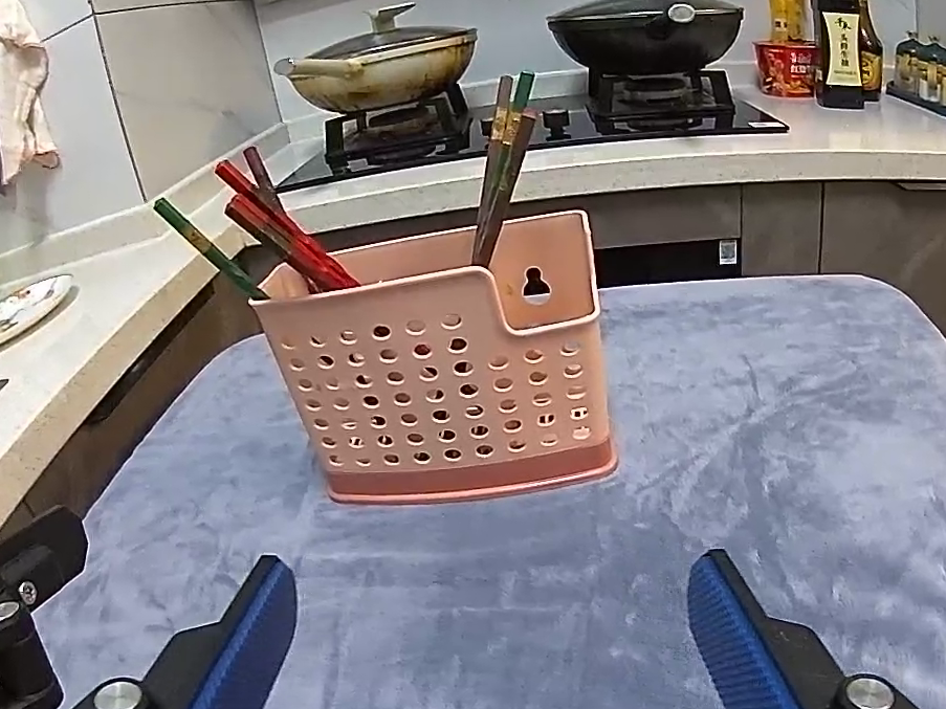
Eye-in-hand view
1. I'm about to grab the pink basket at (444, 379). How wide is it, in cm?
17.5 centimetres.
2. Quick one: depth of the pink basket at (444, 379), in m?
0.341 metres.
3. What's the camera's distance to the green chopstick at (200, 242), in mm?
305 millimetres.
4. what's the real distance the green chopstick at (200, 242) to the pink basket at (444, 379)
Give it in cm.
14.9 centimetres.
